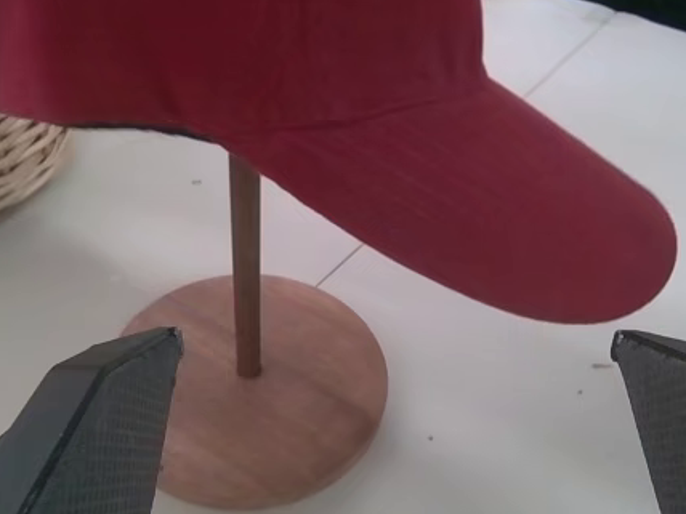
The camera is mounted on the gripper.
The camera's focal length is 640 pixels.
The depth of the point at (79, 114) is 133 mm.
The estimated depth of the point at (497, 130) from the camera is 147 mm.
Of the point at (457, 50) and the point at (69, 364), the camera is closer to the point at (69, 364).
The point at (82, 380) and the point at (497, 130) are 108 mm apart.
The point at (632, 380) has a depth from the camera of 96 mm.
The Euclidean distance from the point at (79, 114) to the point at (69, 364) measures 71 mm.
The real-world distance between the point at (457, 50) and the point at (223, 136) is approximately 53 mm.
